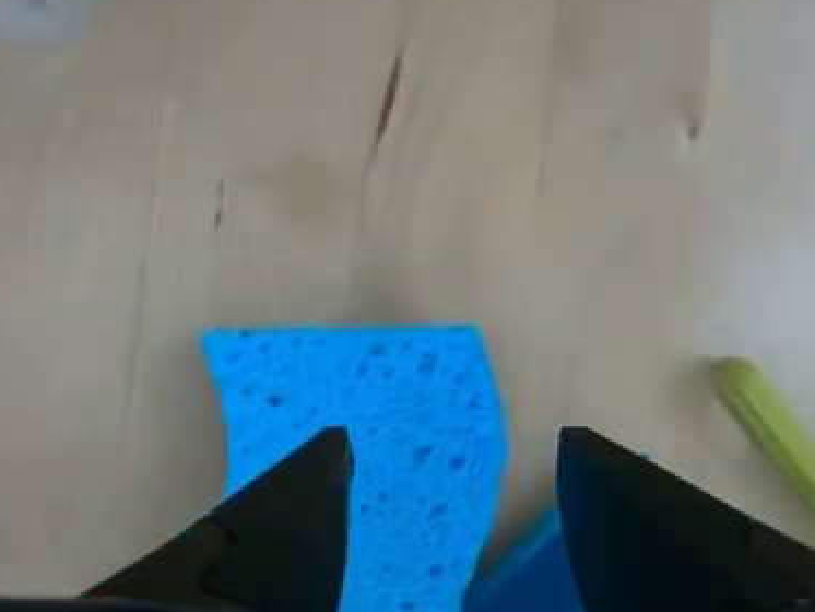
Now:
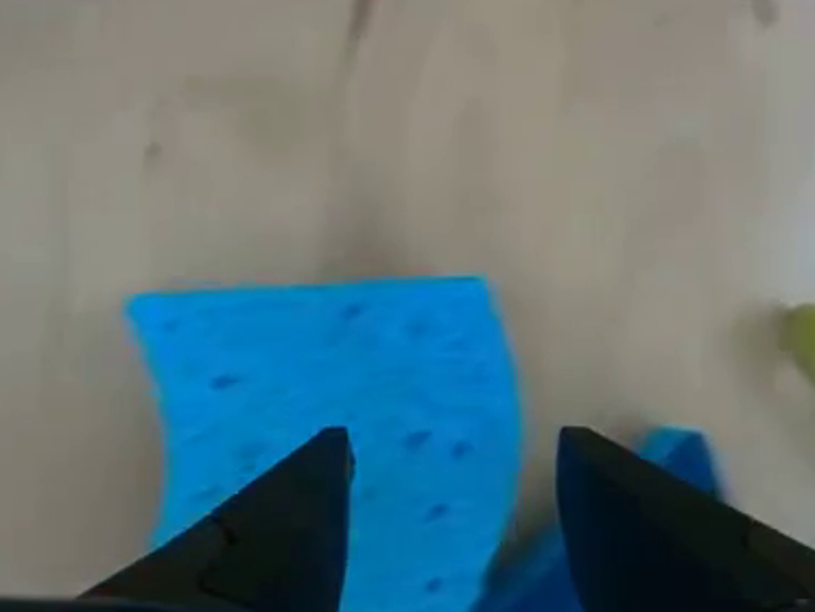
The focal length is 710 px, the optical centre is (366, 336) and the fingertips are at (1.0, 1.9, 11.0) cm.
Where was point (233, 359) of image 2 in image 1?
[278, 384]
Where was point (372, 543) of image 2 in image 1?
[388, 533]
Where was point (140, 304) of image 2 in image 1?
[204, 338]
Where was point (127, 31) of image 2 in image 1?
[201, 122]
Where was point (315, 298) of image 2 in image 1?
[346, 337]
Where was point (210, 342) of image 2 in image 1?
[260, 369]
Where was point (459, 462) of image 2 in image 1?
[456, 471]
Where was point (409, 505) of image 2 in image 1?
[416, 505]
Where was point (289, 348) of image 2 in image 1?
[328, 375]
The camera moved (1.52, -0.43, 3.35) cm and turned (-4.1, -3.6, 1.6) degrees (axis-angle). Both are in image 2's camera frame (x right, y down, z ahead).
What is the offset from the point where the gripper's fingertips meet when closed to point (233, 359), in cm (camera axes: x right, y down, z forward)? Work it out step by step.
Match in image 1: (278, 384)
Lens distortion: small
With the camera's turn undone = (278, 384) rotated by (4.1, 3.6, -1.6) degrees = (324, 335)
Disparity in x = 324 - 233 = 91 px
Pixels from centre = 324 - 366 = -42 px
Depth = (focal length * move right - pixels from centre * move ahead) / disparity = (710 * 1.52 - (-42) * 3.35) / 91 = (1079.2 - (-140.7)) / 91 = 1219.9 / 91 = 13.4 cm
Right of the camera = (x - centre x) * depth / focal length = (233 - 366) * 13.4 / 710 = -2.5 cm
Down from the camera = (y - centre y) * depth / focal length = (359 - 336) * 13.4 / 710 = 0.4 cm
Offset = (right, down, depth) - fingertips = (-2.5, 0.4, 13.4) - (1.0, 1.9, 11.0) = (-3.5, -1.5, 2.4) cm
Between the fingers? no
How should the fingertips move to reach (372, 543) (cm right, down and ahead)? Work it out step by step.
Match in image 1: (388, 533)
Lens distortion: small
With the camera's turn undone = (388, 533) rotated by (4.1, 3.6, -1.6) degrees = (437, 479)
Disparity in x = 437 - 372 = 65 px
Pixels from centre = 437 - 366 = 71 px
Depth = (focal length * move right - pixels from centre * move ahead) / disparity = (710 * 1.52 - 71 * 3.35) / 65 = (1079.2 - 237.85) / 65 = 841.35 / 65 = 12.9 cm
Right of the camera = (x - centre x) * depth / focal length = (372 - 366) * 12.9 / 710 = 0.1 cm
Down from the camera = (y - centre y) * depth / focal length = (543 - 336) * 12.9 / 710 = 3.8 cm
Offset = (right, down, depth) - fingertips = (0.1, 3.8, 12.9) - (1.0, 1.9, 11.0) = (-0.9, 1.9, 1.9) cm
Between the fingers? no
